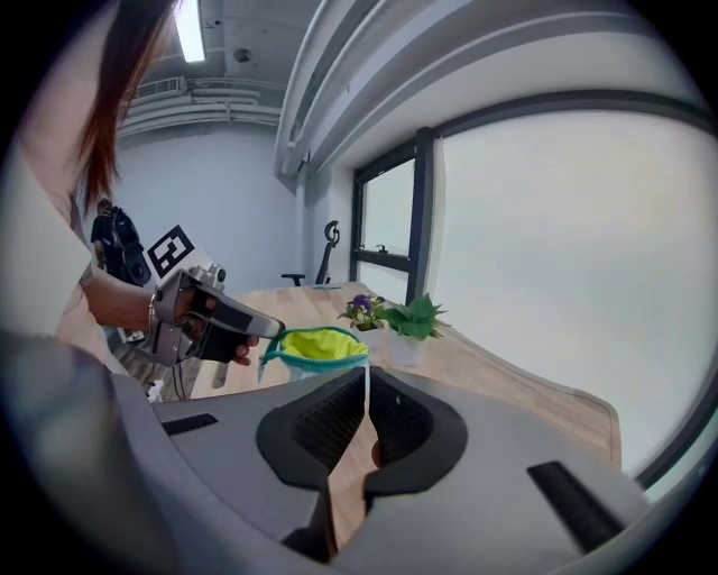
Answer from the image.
Depth check: is point (411, 242) in front of point (273, 146) from the camera's point of view? (Y/N)
Y
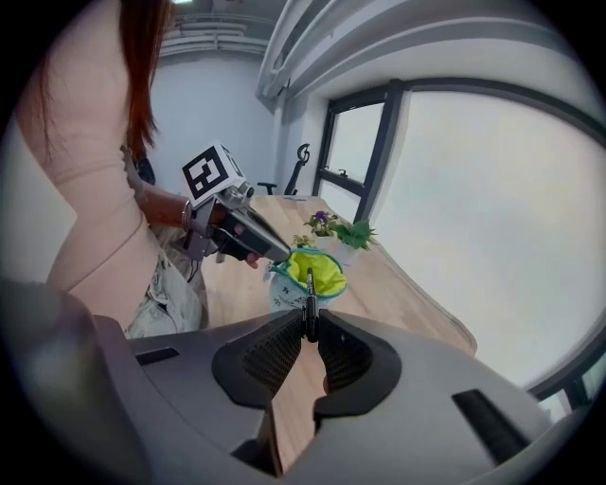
Depth check: is point (296, 141) in front of point (278, 187) from the camera's point of view? (Y/N)
Y
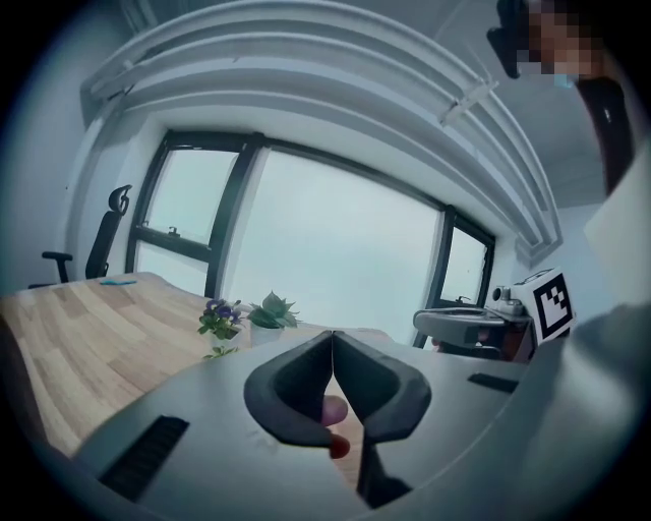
Depth check: is point (214, 301) in front of point (285, 194) from the camera's point of view? (Y/N)
Y
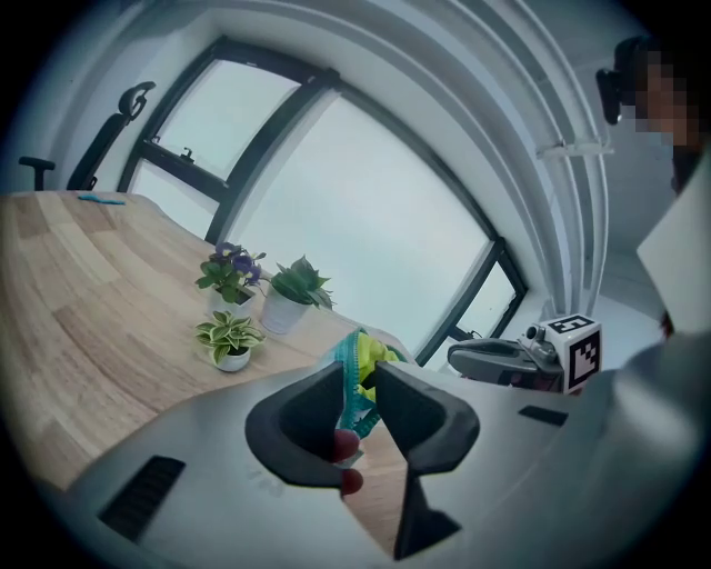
Depth check: is point (387, 291) in front of point (396, 423) from the camera's point of view? (Y/N)
N
